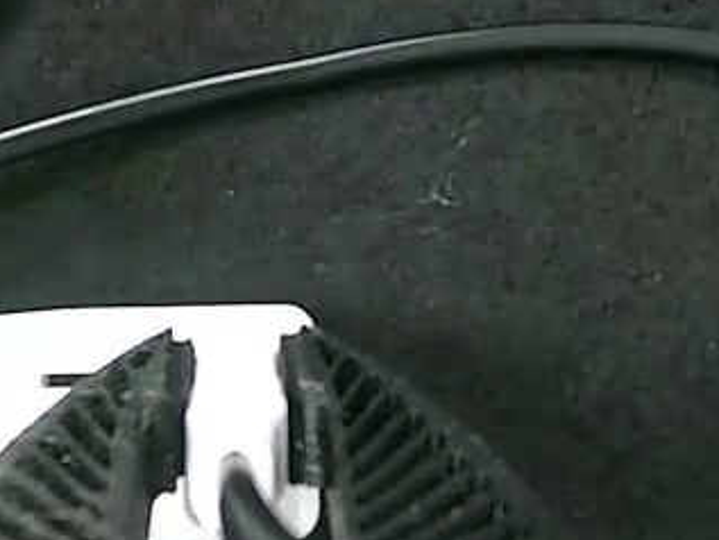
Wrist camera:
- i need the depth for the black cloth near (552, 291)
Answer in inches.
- Estimated at 5.7 in.
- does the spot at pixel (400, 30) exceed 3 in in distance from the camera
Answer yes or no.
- Yes
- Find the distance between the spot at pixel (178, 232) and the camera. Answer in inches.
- 5.7 in.
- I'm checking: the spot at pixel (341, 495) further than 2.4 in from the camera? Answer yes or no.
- Yes
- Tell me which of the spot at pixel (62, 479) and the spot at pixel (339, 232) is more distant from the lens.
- The spot at pixel (339, 232), it's more distant.
